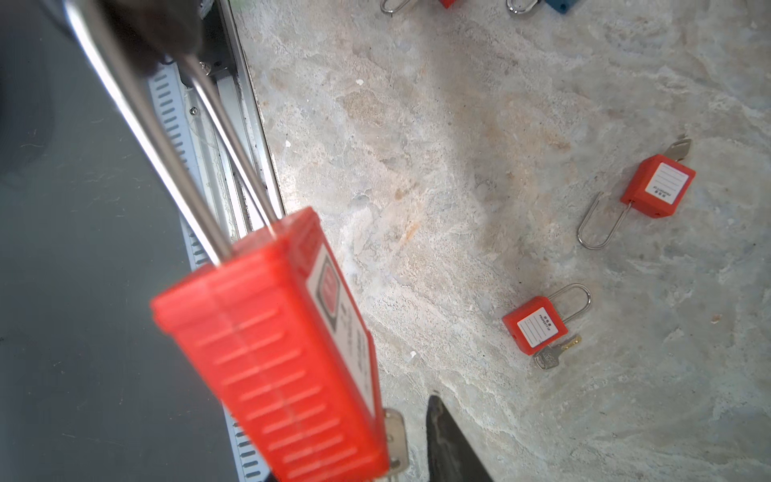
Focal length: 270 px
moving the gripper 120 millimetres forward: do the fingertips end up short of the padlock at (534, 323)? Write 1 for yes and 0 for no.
1
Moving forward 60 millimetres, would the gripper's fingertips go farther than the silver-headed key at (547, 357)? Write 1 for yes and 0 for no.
0
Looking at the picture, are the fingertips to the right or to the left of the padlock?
Left
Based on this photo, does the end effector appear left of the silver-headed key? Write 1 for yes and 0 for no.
1
